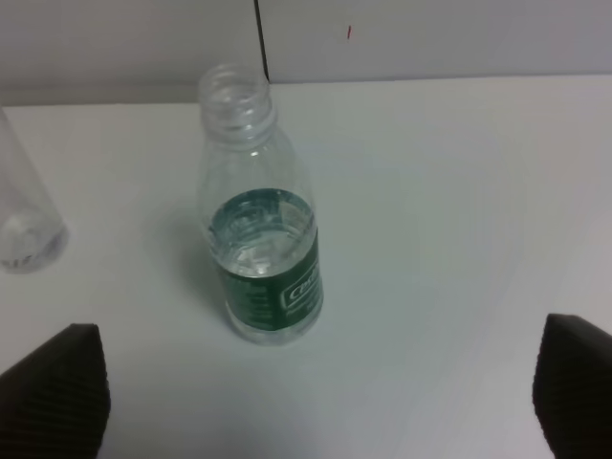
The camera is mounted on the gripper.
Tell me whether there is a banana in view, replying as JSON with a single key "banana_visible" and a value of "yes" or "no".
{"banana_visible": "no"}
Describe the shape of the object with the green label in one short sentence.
It is roughly cylindrical, narrowing to a neck at the top.
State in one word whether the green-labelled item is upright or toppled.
Upright
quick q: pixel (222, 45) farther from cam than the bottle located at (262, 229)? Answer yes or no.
yes
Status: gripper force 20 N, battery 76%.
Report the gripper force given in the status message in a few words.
The force is 20 N.
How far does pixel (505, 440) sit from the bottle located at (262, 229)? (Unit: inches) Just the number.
6.6
